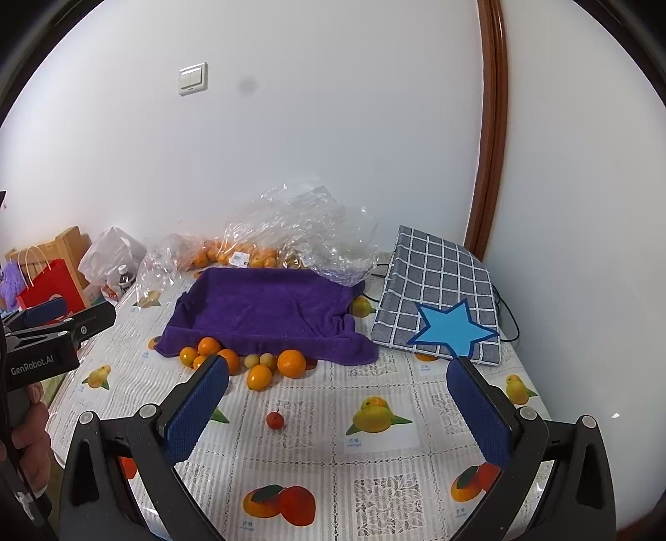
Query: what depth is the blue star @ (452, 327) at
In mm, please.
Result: 427mm
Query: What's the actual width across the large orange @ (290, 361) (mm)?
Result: 42mm
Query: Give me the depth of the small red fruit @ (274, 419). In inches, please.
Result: 11.3in
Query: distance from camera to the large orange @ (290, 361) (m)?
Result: 0.353m
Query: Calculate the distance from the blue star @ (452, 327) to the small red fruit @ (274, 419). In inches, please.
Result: 13.2in
